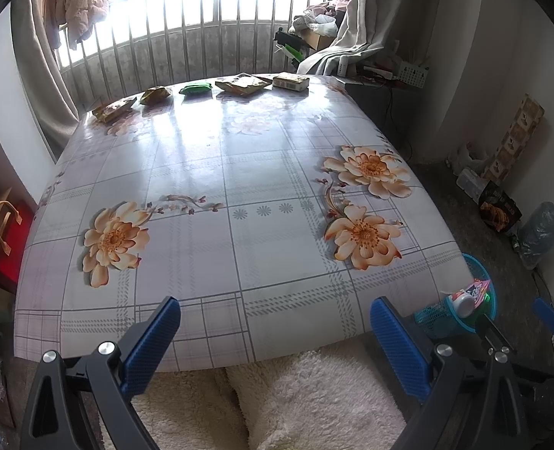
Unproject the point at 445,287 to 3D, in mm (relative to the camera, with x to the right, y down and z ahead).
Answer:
(186, 66, 203)

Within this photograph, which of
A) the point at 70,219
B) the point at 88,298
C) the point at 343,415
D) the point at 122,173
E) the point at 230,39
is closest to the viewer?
the point at 343,415

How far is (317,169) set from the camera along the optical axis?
0.968 ft

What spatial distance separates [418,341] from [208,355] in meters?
0.153

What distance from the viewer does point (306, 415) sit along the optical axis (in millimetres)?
146

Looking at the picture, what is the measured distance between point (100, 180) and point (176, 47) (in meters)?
1.939

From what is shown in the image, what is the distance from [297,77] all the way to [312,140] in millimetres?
260

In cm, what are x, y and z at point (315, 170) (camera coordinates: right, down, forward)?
(5.0, -7.1, 29.4)

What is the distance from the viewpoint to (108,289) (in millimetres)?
176

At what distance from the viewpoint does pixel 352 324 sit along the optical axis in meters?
0.183

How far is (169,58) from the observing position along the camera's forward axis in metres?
1.483

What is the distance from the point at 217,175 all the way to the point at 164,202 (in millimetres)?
73

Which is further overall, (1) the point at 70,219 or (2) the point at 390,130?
(2) the point at 390,130

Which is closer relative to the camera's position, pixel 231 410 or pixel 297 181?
pixel 231 410

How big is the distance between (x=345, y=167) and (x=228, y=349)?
0.260 m

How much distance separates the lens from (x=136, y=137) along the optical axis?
0.337 metres

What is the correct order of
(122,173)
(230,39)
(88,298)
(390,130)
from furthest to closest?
(230,39) > (390,130) > (122,173) > (88,298)

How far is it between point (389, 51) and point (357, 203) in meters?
1.123

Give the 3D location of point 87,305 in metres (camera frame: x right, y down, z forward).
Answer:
(-0.184, 0.076, 0.162)

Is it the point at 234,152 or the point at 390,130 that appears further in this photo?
the point at 390,130

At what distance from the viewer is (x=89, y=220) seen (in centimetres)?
22.4

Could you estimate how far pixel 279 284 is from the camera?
0.196m

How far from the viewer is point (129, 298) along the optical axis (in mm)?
174
